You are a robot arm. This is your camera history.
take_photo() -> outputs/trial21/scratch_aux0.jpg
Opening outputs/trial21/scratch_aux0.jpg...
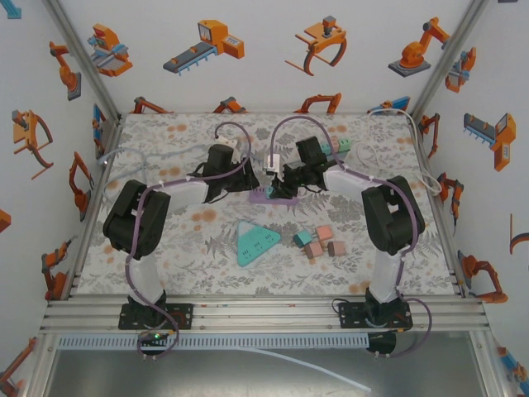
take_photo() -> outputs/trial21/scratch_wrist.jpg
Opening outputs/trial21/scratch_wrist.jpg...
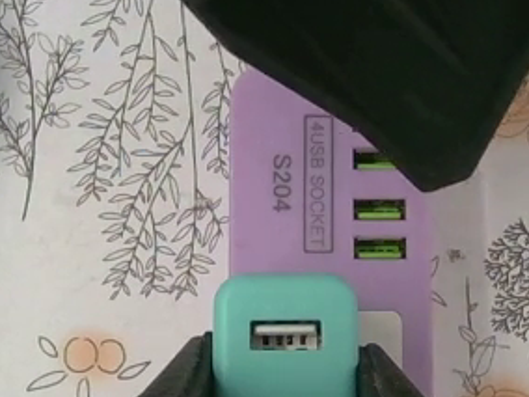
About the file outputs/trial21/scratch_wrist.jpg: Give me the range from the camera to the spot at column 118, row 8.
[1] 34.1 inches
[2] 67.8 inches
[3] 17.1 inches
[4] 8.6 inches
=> 4
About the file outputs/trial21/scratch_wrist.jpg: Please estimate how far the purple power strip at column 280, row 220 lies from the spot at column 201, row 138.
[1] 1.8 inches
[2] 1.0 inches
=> 1
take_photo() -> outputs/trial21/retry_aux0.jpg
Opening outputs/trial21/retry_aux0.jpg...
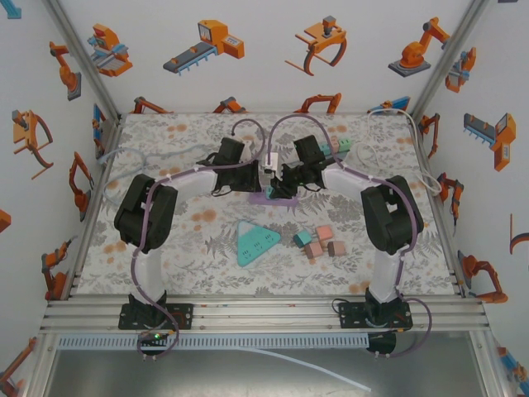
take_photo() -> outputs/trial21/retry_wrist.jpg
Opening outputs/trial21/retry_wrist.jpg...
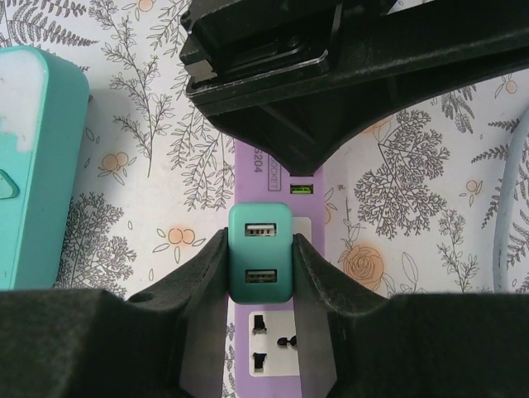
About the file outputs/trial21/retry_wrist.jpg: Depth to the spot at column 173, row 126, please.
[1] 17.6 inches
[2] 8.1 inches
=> 2
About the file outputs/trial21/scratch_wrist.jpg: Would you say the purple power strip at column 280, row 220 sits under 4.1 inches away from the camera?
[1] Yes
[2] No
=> 2
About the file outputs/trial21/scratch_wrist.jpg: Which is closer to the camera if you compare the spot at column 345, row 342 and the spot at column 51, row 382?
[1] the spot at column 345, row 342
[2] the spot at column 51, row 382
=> 1
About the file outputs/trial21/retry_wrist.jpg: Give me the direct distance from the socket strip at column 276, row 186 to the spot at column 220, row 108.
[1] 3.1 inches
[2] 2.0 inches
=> 1
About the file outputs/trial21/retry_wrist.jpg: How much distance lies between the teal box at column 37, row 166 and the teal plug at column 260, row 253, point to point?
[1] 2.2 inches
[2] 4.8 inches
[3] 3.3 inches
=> 2
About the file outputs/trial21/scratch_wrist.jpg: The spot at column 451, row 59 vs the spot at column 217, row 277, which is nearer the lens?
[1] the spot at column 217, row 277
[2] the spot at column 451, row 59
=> 2
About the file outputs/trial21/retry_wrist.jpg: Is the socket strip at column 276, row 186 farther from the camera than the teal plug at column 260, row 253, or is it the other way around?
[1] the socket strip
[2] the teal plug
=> 1
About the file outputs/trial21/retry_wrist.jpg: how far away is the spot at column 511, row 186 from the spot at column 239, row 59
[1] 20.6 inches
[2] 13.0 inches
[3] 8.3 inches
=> 3
